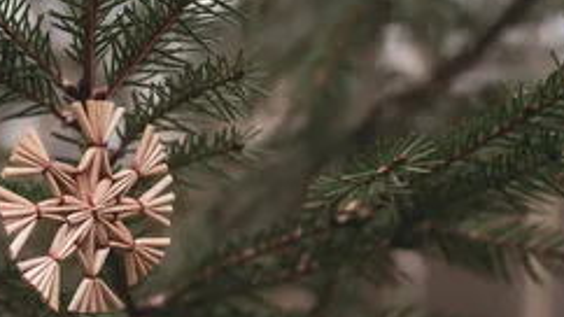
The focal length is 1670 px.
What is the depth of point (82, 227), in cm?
46.9
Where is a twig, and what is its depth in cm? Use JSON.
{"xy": [478, 40], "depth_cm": 74.5}
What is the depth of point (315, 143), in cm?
72.9
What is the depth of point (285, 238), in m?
0.534
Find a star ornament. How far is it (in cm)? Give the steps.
Pixel: (89, 210)
Edge pixels: (59, 311), (120, 108)
Apparent size = √((120 - 59)² + (311 - 108)²) = 212 px
Real size ≈ 6.0 cm
Distance from the camera = focal length × real size / apparent size = 1670 × 6.0 / 212 = 47.3 cm
